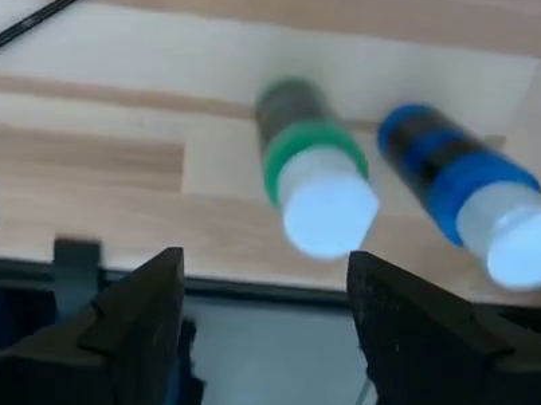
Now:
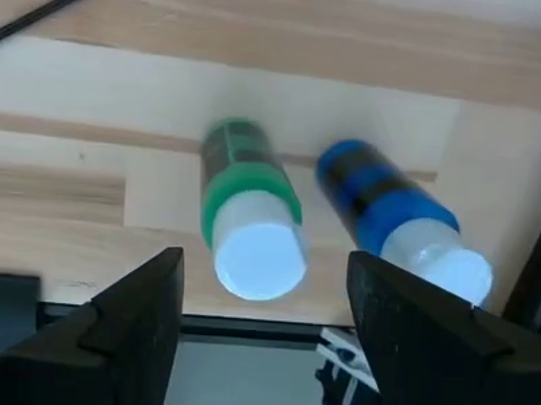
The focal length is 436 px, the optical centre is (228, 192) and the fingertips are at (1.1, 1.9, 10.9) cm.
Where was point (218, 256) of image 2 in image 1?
[286, 215]
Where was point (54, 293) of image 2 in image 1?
[114, 258]
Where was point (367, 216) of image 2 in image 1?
[440, 180]
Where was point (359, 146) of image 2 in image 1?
[424, 111]
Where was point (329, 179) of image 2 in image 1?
[393, 144]
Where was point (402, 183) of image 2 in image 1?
[475, 146]
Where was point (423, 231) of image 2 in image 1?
[503, 194]
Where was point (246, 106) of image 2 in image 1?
[302, 70]
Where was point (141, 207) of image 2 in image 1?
[199, 174]
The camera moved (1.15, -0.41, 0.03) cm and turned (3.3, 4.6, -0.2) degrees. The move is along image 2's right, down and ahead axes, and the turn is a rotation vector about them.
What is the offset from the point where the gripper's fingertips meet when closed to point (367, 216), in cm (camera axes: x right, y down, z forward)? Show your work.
Match in image 1: (440, 180)
Lens distortion: small
Corrected for the turn = (440, 180) rotated by (-3.3, -4.6, 0.2) degrees = (398, 206)
Parallax in x = 398 − 367 = 31 px
Pixels from centre = 398 − 228 = 170 px
Depth = (focal length × move right − pixels from centre × move ahead) / parallax = (436 × 1.15 − 170 × 0.03) / 31 = (501.4 − 5.1) / 31 = 496.3 / 31 = 16.0 cm
Right of the camera = (x − centre x) × depth / focal length = (367 − 228) × 16.0 / 436 = 5.1 cm
Down from the camera = (y − centre y) × depth / focal length = (216 − 192) × 16.0 / 436 = 0.9 cm
From the fingertips = (right, down, depth) − fingertips = (5.1, 0.9, 16.0) − (1.1, 1.9, 10.9) = (4.0, -1.0, 5.1) cm
Would the fingertips close on that exact spot? no
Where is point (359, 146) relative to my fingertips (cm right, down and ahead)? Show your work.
Match in image 1: (424, 111)
Lens distortion: small, but there's too little parallax to triangulate reliably
Depth by eye ≈ 20.8 cm
Right of the camera = (x − centre x) × depth / focal length = (359 − 228) × 20.8 / 436 = 6.2 cm
Down from the camera = (y − centre y) × depth / focal length = (146 − 192) × 20.8 / 436 = -2.2 cm
From the fingertips = (right, down, depth) − fingertips = (6.2, -2.2, 20.8) − (1.1, 1.9, 10.9) = (5.1, -4.1, 9.9) cm
Would the fingertips close on that exact spot? no
